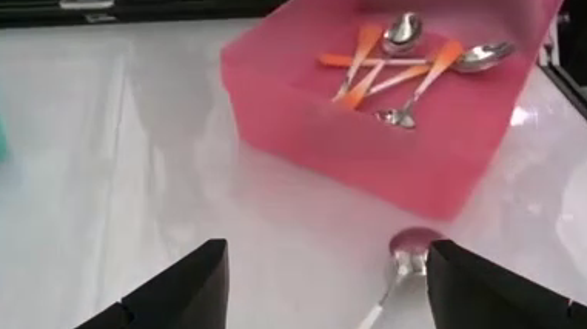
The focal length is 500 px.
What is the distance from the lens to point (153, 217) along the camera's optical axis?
1.027 feet

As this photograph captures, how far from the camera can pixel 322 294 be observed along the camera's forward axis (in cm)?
27.7

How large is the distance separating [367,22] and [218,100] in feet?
0.611

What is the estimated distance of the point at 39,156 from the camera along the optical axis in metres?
0.349

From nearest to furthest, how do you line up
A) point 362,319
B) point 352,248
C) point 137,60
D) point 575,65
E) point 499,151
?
1. point 362,319
2. point 352,248
3. point 499,151
4. point 137,60
5. point 575,65

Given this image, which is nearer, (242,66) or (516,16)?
(242,66)

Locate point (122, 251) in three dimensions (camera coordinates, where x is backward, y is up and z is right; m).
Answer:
(-0.293, -0.052, -0.102)

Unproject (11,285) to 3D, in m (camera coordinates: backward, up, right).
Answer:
(-0.273, -0.068, -0.158)

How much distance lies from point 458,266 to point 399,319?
0.627ft

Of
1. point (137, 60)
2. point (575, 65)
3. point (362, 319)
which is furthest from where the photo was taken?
point (575, 65)

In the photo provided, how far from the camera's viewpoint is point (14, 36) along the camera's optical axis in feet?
1.538

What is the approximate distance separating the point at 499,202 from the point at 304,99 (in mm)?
150

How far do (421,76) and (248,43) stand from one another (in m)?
0.165

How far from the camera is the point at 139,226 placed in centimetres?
30.7

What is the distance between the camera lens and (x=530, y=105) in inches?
16.54

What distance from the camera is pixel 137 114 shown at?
38.9 cm

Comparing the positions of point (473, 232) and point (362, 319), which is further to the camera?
point (473, 232)

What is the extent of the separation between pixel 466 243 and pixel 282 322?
0.411ft

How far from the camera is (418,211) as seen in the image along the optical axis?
1.056 feet

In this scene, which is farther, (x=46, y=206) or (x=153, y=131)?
(x=153, y=131)

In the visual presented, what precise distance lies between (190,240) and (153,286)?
226mm

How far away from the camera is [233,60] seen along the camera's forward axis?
33.9cm

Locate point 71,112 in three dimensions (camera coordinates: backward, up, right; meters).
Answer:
(-0.387, 0.040, -0.174)
